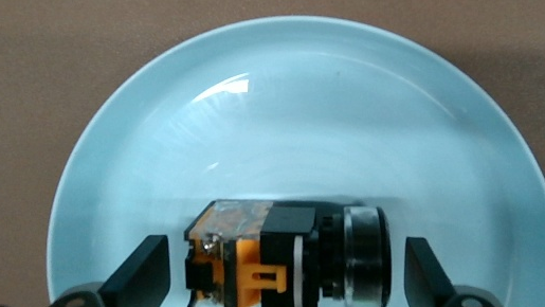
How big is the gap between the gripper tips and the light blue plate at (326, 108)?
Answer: 0.064 metres
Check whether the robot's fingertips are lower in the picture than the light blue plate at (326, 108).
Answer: yes
